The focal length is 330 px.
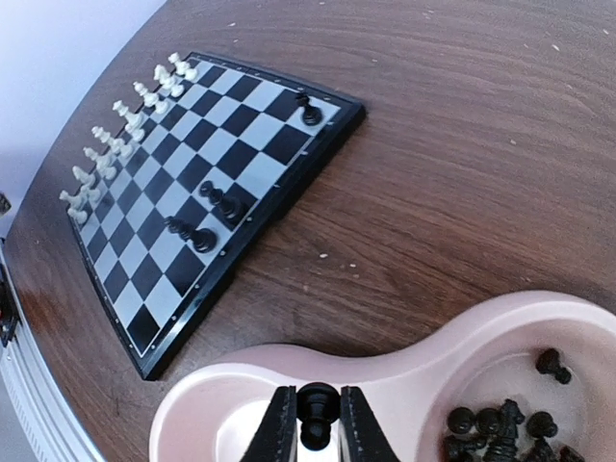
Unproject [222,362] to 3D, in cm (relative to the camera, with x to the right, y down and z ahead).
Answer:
(-4.9, 7.3, 16.5)

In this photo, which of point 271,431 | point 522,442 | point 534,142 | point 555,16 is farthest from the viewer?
point 555,16

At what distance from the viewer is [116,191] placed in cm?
31.4

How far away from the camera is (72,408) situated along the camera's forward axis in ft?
0.820

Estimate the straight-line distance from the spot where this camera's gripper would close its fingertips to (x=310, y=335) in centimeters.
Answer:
11.3

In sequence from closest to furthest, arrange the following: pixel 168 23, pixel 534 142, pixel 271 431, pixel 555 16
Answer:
pixel 271 431, pixel 534 142, pixel 555 16, pixel 168 23

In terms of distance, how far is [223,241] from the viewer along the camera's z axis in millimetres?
234

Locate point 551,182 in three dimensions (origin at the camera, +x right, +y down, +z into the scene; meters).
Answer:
(0.165, -0.032, 0.182)

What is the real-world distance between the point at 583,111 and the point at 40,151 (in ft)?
2.888

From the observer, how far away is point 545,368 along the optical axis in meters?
0.137

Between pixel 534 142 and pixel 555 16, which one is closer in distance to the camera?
pixel 534 142

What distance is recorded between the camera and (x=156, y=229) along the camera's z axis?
0.266m

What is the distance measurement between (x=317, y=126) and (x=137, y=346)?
229 millimetres

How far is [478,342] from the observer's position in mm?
125

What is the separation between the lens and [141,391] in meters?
0.230

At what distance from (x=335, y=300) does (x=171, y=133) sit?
0.243 m

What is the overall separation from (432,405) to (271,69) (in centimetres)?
33.1

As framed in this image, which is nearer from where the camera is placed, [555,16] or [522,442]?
[522,442]

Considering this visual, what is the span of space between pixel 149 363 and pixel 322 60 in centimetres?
31.8

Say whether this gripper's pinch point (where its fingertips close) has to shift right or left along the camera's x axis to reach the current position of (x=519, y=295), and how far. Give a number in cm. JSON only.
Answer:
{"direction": "right", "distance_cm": 10.4}

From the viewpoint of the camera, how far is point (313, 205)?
239 millimetres

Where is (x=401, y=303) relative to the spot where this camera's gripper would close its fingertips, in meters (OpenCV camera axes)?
(0.053, -0.009, 0.100)

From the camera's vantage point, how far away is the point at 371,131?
0.808ft

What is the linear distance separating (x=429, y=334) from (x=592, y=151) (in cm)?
18.3

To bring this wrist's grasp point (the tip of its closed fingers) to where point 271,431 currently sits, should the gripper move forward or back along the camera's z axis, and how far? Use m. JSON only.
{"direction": "back", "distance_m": 0.025}

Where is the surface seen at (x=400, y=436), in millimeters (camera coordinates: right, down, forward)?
(39, 91, 120)
